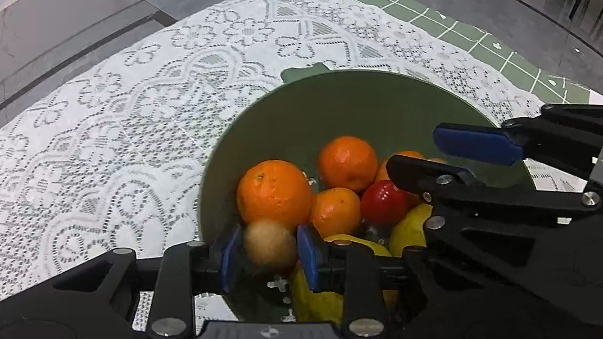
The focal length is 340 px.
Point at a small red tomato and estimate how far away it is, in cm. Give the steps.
Pixel: (385, 205)
Edge pixels: (383, 180), (386, 225)
Size in pixels = sqrt((386 - 383)^2 + (225 - 180)^2) = 45 px
Physical size: about 2.8 cm
Distance from the camera = focal length * physical size / size in pixels = 340 * 2.8 / 45 = 21.2 cm
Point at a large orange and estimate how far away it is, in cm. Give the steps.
Pixel: (273, 191)
Edge pixels: (237, 188), (312, 198)
Size in pixels = sqrt((312 - 237)^2 + (198 - 188)^2) = 76 px
Physical size: about 4.5 cm
Distance from the camera = focal length * physical size / size in pixels = 340 * 4.5 / 76 = 20.1 cm
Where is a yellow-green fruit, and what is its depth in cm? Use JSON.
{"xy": [408, 231], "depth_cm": 18.6}
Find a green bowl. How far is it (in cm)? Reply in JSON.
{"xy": [396, 111], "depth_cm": 23.7}
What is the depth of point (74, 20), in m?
1.282
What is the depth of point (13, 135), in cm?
33.4
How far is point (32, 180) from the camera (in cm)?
28.8
